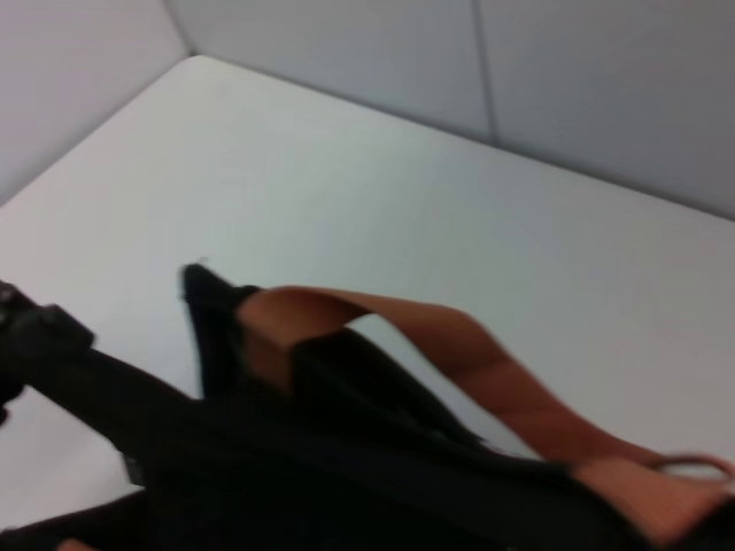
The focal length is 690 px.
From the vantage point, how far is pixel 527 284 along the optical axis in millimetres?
496

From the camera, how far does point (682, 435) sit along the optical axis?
406mm

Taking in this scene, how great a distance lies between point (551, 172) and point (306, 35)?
10.17 inches

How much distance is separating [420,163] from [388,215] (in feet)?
0.206

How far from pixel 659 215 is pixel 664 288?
6.6cm

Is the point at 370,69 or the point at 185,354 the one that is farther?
the point at 370,69

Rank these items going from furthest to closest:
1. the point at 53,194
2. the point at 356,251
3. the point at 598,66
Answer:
the point at 53,194
the point at 356,251
the point at 598,66

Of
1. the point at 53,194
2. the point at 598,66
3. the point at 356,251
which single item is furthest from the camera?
the point at 53,194

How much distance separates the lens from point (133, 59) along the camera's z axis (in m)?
0.749

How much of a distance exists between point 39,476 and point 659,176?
48.2 cm

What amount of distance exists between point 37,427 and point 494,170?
398 mm

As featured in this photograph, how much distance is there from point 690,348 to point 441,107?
28.2cm

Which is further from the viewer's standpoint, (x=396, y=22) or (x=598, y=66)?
(x=396, y=22)

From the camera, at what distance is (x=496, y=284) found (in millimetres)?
501

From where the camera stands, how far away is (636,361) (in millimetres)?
442

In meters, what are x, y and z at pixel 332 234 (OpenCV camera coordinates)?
(-0.034, -0.034, 0.552)

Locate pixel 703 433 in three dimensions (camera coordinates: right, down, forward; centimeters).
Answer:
(18.8, 9.0, 40.3)

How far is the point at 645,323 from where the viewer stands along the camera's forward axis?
45.6 cm

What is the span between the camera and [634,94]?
46.0 centimetres

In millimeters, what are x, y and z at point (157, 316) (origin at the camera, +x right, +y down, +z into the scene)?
(-169, 31, 541)

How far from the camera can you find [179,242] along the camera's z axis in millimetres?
586

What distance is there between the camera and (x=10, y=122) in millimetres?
674

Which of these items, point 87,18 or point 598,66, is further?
point 87,18
